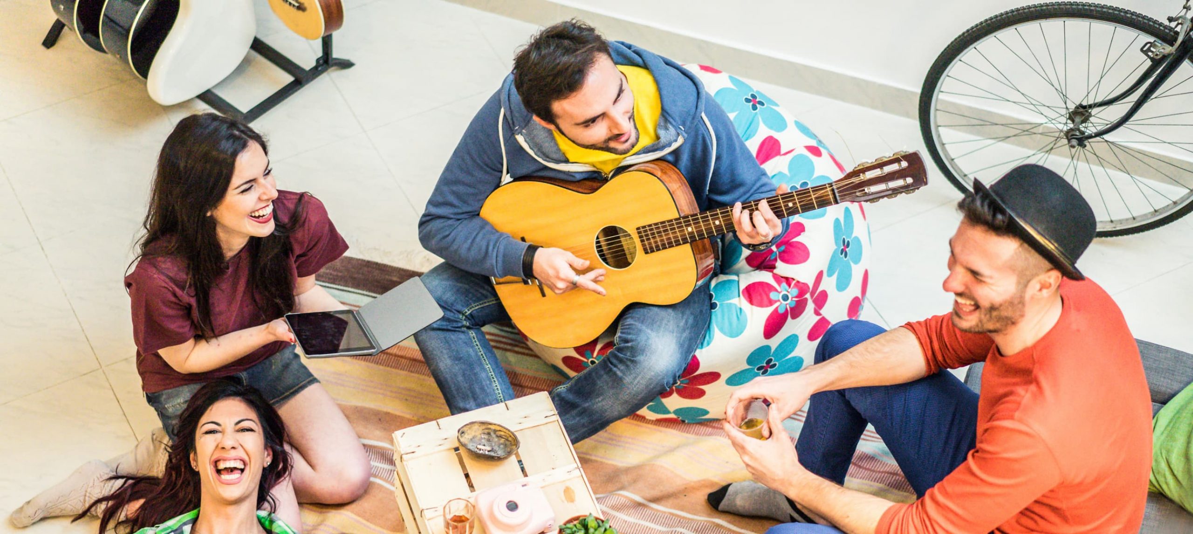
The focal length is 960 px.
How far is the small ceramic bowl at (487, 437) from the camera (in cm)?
194.2
